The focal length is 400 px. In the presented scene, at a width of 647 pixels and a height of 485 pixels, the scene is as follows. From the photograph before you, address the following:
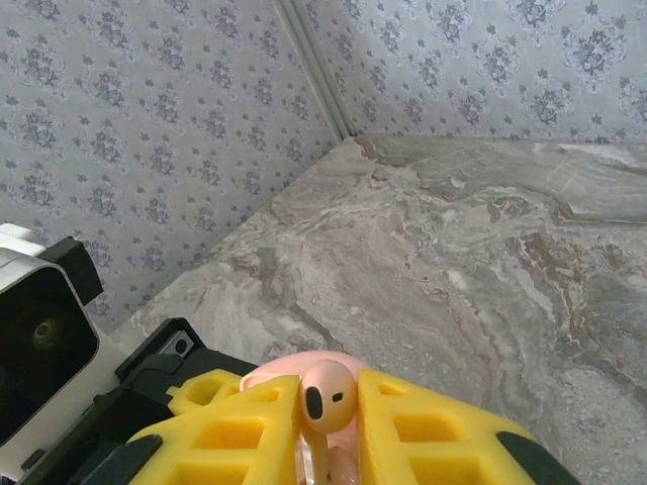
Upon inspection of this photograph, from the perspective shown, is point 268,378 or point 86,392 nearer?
point 268,378

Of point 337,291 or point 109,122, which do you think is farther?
point 109,122

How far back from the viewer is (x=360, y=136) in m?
0.800

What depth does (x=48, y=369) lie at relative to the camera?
0.388 ft

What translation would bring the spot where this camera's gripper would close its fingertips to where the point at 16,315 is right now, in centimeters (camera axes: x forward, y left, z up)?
(1.2, 8.4, 1.6)

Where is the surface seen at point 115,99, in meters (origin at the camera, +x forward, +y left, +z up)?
(0.609, 0.326, 0.224)

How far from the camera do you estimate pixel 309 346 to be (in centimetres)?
42.5

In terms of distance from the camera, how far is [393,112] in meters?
0.741

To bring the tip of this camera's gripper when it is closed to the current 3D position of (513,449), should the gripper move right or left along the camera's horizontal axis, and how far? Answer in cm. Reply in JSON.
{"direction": "right", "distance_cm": 2.7}

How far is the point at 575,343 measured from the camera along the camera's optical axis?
30.6 centimetres

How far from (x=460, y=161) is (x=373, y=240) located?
187mm

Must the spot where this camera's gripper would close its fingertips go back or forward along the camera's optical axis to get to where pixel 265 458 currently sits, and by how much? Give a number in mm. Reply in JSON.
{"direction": "back", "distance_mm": 36}

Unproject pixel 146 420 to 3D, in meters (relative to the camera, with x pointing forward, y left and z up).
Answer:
(0.145, 0.066, -0.066)

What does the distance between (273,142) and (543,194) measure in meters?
0.511

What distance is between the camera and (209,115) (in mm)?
702

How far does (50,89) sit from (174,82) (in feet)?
0.583

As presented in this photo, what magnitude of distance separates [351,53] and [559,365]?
623 mm

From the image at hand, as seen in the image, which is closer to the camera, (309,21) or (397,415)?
(397,415)

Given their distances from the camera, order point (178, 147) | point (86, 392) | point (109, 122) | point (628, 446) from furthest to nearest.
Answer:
1. point (178, 147)
2. point (109, 122)
3. point (628, 446)
4. point (86, 392)

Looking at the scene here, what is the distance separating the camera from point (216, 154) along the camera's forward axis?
28.55 inches

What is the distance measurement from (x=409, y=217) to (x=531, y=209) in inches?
5.72

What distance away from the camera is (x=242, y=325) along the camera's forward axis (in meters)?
0.502

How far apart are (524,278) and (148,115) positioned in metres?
0.601

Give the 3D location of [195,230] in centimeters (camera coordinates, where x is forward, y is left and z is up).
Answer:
(73.5, 24.1, 2.3)

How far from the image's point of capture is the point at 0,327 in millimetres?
103

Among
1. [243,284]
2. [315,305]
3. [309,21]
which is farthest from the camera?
[309,21]

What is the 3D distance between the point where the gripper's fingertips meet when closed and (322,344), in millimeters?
334
